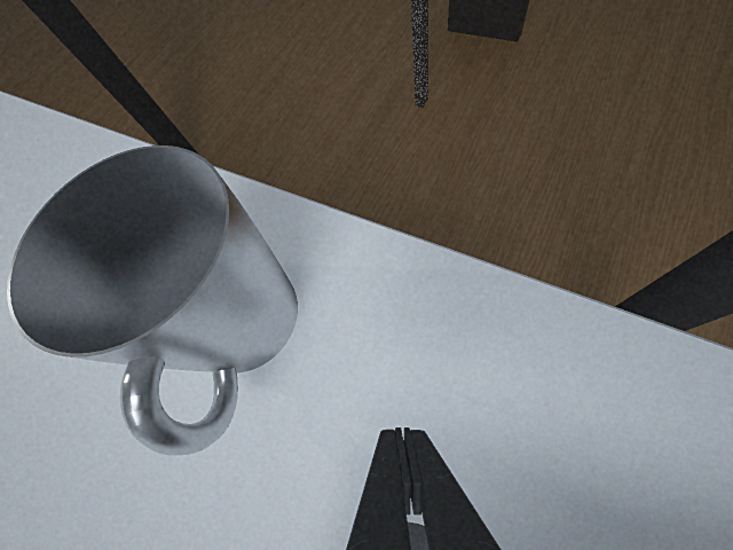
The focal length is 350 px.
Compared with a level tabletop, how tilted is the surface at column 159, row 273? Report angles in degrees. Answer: 84
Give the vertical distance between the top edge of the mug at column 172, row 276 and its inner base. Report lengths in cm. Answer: 8.2
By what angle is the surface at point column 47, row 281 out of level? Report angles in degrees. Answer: 87
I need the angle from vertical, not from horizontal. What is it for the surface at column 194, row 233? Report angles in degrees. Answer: 6
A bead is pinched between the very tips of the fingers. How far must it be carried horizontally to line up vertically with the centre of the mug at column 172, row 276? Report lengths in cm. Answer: 10.5
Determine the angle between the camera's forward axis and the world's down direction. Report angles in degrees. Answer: 25
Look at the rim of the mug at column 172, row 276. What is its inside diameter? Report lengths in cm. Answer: 7.4
